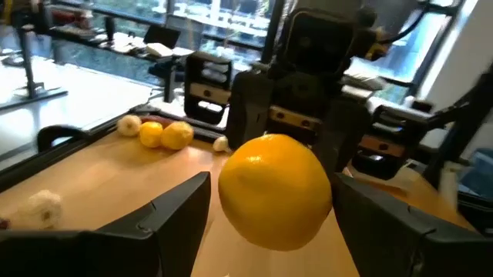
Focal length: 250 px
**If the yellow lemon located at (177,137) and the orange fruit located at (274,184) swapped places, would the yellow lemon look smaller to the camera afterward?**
no

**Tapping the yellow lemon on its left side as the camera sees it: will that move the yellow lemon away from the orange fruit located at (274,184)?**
no

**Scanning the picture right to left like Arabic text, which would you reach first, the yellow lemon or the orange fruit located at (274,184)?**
the orange fruit

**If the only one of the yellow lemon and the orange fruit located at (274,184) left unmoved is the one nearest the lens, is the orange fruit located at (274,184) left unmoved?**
yes

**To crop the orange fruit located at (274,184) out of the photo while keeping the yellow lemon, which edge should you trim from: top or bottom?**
bottom

